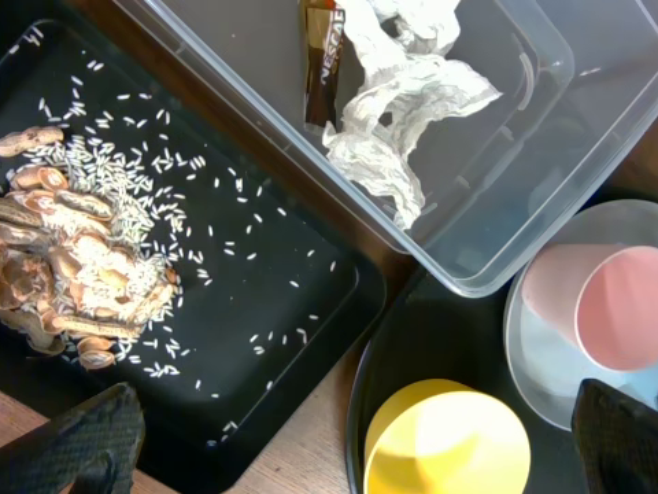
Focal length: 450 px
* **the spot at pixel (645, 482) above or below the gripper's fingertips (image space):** Below
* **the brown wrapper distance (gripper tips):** 22 cm
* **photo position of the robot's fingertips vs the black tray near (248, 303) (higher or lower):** Lower
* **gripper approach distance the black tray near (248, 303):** 18 cm
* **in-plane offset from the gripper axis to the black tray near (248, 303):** Left: 8 cm, down: 9 cm
